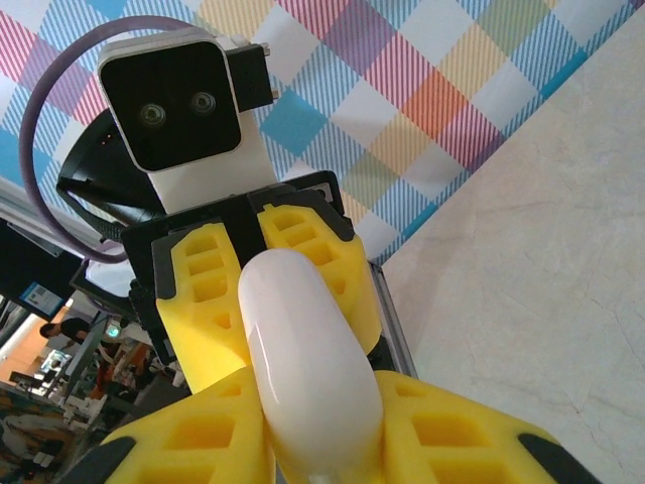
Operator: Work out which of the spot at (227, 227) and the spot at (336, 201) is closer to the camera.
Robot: The spot at (227, 227) is nearer.
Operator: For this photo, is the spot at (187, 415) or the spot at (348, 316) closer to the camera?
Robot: The spot at (187, 415) is closer.
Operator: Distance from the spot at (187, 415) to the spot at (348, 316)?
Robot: The distance is about 4.8 cm.
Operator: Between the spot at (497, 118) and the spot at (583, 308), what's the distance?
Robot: Just about 42.0 cm.
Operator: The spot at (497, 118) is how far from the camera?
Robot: I'd say 70.5 cm.
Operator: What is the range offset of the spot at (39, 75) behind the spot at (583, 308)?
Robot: My estimate is 22.4 cm.
